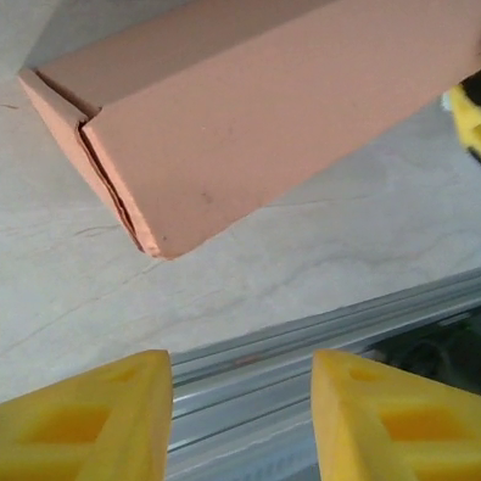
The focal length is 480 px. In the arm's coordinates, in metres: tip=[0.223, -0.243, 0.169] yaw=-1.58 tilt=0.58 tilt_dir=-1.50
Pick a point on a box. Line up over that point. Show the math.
Box: pixel (269, 107)
Where the gripper would land: (50, 160)
Gap right in the picture ≈ 0.036 m
Gap up in the picture ≈ 0.039 m
Picture right, in the arm's axes = (cos(yaw), sin(yaw)) = (cos(-1.58), sin(-1.58)) = (-0.009, -1.000)
Picture up, in the arm's axes = (-sin(yaw), cos(yaw)) = (1.000, -0.009)
Move = gap right · picture right + gap up · picture up = 0.036 · (-0.009, -1.000) + 0.039 · (1.000, -0.009) = (0.039, -0.036) m
Target = tip + move = (0.223, -0.243) + (0.039, -0.036) = (0.262, -0.279) m
Distance to move = √(0.039² + (-0.036)²) = 0.053 m
Lined up to begin with (within 0.02 m)? 0.053 ≥ 0.02, so no
